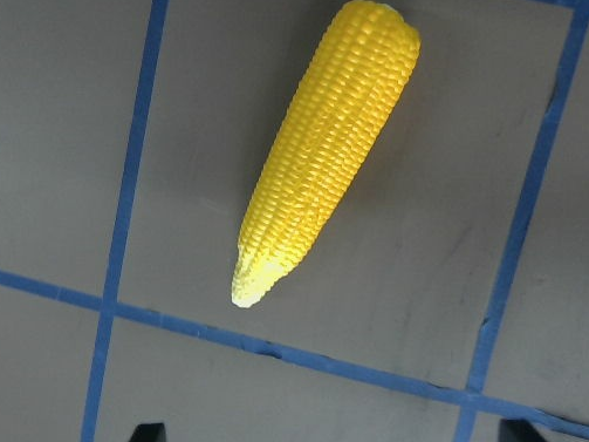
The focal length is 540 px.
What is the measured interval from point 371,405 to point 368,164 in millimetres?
151

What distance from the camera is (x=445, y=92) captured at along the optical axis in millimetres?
316

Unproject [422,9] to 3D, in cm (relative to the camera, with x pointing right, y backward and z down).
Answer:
(7.3, -31.3, -12.0)

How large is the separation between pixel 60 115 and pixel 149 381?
18.1 centimetres

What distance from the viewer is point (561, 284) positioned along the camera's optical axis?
12.64 inches

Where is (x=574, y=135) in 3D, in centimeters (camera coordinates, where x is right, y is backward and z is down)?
(15.9, -31.1, -4.9)

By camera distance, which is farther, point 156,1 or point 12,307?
point 12,307

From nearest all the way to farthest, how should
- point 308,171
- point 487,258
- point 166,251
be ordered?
point 308,171
point 487,258
point 166,251

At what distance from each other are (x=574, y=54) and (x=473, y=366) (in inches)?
7.46

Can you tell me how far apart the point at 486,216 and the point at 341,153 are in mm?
101

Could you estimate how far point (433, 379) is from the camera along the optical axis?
33.5 cm

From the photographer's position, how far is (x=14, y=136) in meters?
0.35

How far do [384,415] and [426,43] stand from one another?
0.23 metres

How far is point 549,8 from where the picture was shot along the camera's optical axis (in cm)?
30.5

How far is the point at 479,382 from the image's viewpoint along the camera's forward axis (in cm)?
33.3

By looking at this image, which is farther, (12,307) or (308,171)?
(12,307)

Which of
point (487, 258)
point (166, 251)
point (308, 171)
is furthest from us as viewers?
point (166, 251)

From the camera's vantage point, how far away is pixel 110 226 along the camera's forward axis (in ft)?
1.14

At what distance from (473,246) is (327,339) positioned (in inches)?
4.16

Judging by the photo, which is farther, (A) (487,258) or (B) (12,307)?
(B) (12,307)

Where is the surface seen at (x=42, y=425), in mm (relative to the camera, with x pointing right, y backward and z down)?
(-174, -368, 141)

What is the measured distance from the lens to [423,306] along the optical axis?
1.086 feet

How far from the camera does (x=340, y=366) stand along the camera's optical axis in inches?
13.42
